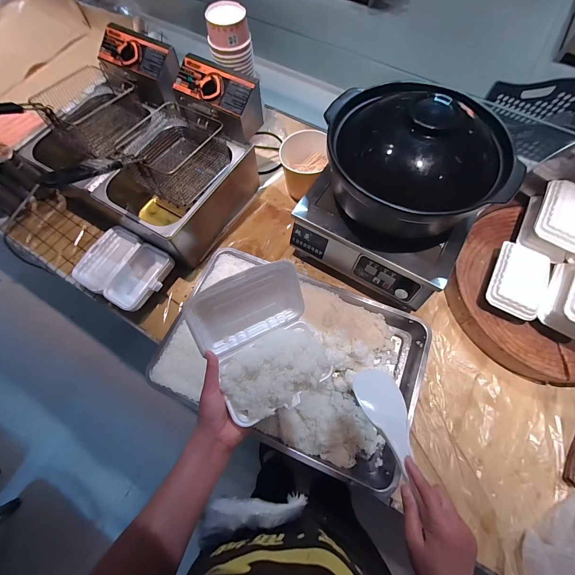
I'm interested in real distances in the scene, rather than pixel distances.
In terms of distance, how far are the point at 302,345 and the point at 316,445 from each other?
26.0 cm

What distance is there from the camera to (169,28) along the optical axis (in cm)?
101.7

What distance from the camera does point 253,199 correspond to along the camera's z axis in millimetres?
861

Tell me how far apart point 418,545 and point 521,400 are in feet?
1.53

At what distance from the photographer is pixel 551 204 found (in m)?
0.64

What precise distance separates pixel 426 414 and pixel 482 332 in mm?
233

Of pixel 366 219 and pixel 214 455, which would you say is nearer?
pixel 214 455

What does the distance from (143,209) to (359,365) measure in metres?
0.72

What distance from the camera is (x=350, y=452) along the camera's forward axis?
60.2 cm

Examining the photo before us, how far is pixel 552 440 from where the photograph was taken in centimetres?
61.6

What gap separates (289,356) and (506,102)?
1.91m

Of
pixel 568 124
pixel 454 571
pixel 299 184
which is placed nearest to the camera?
pixel 454 571

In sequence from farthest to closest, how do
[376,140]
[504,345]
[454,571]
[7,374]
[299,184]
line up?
[7,374] > [299,184] > [504,345] > [376,140] > [454,571]

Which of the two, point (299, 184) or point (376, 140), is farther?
point (299, 184)

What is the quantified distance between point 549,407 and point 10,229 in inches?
59.23

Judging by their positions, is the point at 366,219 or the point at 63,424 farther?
the point at 63,424

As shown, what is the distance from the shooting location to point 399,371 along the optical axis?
2.212 ft

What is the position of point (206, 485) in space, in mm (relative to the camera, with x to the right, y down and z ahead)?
(-110, 270, 383)

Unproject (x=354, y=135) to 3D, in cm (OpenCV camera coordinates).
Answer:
(13.6, -31.1, 57.4)

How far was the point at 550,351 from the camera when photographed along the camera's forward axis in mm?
626

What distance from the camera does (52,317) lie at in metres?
1.50

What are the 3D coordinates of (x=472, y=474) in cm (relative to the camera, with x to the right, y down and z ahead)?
(39.0, 39.2, 58.9)

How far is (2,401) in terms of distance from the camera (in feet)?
4.46
